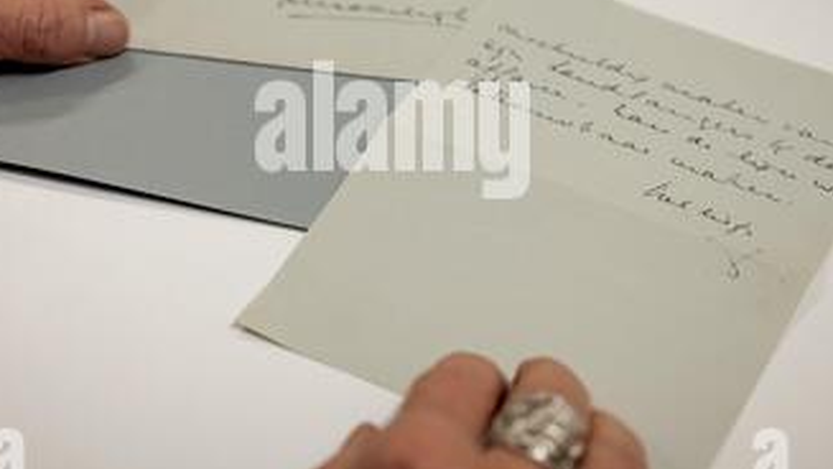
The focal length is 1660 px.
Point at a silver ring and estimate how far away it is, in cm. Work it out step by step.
Location: (543, 434)
Endpoints: (505, 404), (579, 462)
Size in the image = √((579 − 505)² + (462 − 404)²) = 94 px
True size ≈ 2.4 cm
Distance = focal length × true size / size in the image = 1660 × 2.4 / 94 = 42.4 cm
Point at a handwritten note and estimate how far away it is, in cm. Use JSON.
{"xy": [602, 220], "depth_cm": 49.1}
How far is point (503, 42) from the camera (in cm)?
53.8
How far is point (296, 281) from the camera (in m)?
0.486
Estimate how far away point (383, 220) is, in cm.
49.6
